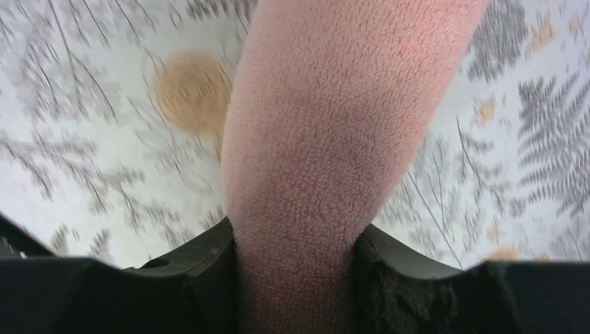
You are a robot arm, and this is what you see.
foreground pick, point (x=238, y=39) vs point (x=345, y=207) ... Point (x=345, y=207)
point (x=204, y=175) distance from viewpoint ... 17.2 centimetres
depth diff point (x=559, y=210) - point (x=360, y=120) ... 18.0 centimetres
